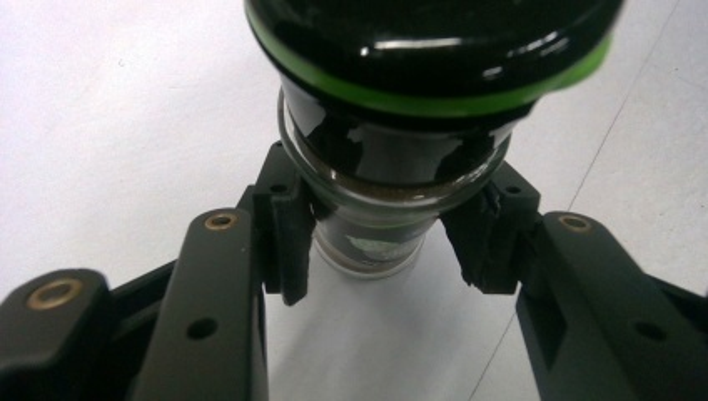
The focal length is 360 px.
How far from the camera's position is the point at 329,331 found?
0.122m

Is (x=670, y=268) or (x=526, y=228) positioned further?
(x=670, y=268)

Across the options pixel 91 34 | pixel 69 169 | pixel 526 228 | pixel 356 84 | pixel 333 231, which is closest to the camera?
pixel 356 84

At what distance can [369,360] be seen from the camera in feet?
0.390

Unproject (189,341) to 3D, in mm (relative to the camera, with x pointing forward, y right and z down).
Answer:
(33, -15, 13)

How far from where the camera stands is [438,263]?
0.132 metres

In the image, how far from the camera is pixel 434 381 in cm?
11.7

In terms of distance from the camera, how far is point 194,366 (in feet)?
0.101

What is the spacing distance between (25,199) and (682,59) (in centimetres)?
29.2

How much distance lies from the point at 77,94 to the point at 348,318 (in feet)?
0.483

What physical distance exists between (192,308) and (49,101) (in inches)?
6.64

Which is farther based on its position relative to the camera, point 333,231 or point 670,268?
point 670,268

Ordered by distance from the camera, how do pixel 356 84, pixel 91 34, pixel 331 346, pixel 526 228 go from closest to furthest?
1. pixel 356 84
2. pixel 526 228
3. pixel 331 346
4. pixel 91 34

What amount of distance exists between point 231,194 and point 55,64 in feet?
0.342

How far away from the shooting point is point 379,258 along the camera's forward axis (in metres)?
0.094

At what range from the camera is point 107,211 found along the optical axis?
0.135m

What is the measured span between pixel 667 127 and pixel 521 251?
150mm

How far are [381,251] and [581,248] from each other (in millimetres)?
46

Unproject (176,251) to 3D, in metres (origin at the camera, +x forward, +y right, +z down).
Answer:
(0.131, -0.064, 0.019)

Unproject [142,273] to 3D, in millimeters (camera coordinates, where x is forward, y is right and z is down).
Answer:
(128, -75, 26)

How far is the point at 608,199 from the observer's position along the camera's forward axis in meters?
0.143

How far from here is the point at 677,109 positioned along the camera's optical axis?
0.161 metres
